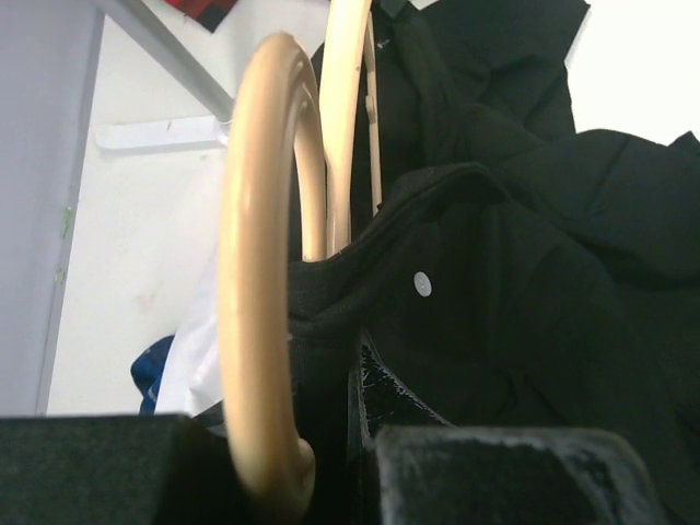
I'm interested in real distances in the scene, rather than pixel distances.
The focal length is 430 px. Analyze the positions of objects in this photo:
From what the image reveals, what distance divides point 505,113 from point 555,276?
6.30 inches

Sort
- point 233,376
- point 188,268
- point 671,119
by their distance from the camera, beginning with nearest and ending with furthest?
point 233,376
point 671,119
point 188,268

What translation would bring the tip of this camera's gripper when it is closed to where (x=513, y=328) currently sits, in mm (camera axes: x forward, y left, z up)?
(126, -110, -16)

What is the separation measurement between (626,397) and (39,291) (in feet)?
1.97

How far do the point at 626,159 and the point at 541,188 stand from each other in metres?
0.06

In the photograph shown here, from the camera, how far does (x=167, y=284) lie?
0.46 metres

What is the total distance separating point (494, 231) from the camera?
27.6cm

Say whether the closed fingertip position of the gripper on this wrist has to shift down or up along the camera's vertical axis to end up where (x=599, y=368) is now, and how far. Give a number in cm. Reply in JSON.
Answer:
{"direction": "down", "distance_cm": 3.8}

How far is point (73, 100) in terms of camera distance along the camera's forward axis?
1.752 feet

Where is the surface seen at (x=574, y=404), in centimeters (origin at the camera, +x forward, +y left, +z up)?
(26.1, -13.6, -8.5)

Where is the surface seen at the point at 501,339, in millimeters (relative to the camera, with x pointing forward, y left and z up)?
(274, -94, -47)

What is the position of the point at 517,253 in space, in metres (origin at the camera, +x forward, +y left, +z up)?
(0.275, -0.105, 0.008)

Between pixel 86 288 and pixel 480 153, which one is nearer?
pixel 480 153

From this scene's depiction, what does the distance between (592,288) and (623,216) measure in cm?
5.1

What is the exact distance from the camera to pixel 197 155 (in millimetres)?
468

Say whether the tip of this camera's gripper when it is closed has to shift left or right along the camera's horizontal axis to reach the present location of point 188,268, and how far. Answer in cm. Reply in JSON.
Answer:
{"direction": "left", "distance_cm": 16.9}

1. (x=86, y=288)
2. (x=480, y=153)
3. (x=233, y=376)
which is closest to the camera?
(x=233, y=376)

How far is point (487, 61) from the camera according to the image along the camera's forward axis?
0.35 metres

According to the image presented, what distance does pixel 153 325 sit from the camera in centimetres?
45.5

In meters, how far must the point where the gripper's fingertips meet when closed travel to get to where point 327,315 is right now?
0.06

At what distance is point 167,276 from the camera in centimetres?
45.8

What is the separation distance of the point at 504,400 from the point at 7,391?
534mm

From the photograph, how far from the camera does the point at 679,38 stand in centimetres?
34.8

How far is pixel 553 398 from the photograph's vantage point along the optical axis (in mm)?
265

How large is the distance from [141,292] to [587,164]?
1.451ft

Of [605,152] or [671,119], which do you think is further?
[671,119]

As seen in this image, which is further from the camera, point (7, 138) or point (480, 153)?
point (7, 138)
